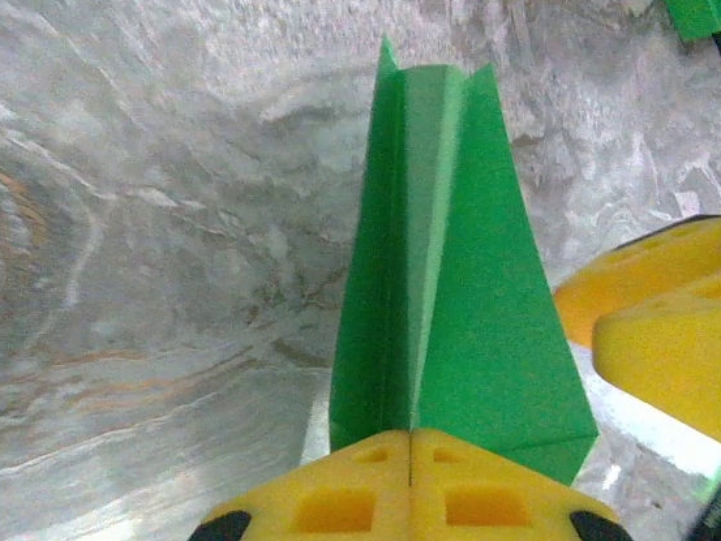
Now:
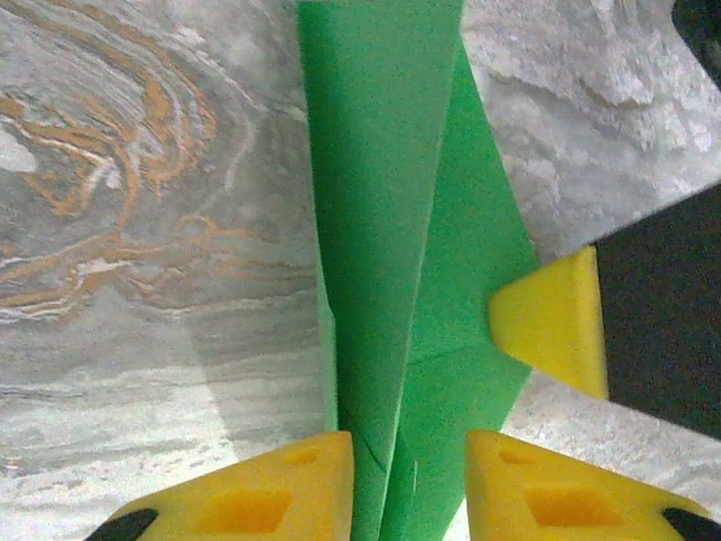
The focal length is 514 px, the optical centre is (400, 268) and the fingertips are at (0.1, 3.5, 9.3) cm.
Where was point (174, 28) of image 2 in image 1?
out of view
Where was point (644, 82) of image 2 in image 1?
[536, 115]
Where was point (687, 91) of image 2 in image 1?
[575, 120]
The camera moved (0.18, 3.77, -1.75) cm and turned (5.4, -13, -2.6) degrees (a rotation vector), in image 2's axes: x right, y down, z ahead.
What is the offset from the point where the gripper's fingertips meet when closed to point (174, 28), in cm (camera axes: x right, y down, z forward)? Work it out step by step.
In image 1: out of view, so can't triangulate
Estimated depth ≈ 13.3 cm
Right of the camera = (x - centre x) × depth / focal length = (174 - 400) × 13.3 / 514 = -5.8 cm
Down from the camera = (y - centre y) × depth / focal length = (28 - 268) × 13.3 / 514 = -6.2 cm
From the fingertips = (right, down, depth) - fingertips = (-5.8, -6.2, 13.3) - (0.1, 3.5, 9.3) = (-5.9, -9.7, 4.0) cm
Between the fingers? no
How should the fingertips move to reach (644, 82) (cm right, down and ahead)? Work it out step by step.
In image 1: (536, 115)
Lens distortion: small
Corrected for the turn = (536, 115) rotated by (-5.4, 13, 2.6) degrees = (673, 164)
Parallax in y = 164 - 82 = 82 px
Pixels from centre = 164 - 268 = -104 px
Depth = (focal length × move down - pixels from centre × move ahead) / parallax = (514 × 3.77 - (-104) × (-1.75)) / 82 = (1937.78 - 182) / 82 = 1755.78 / 82 = 21.4 cm
Right of the camera ≈ 10.4 cm
Down from the camera ≈ -7.9 cm
From the fingertips = (right, down, depth) - fingertips = (10.4, -7.9, 21.4) - (0.1, 3.5, 9.3) = (10.3, -11.4, 12.1) cm
Between the fingers? no
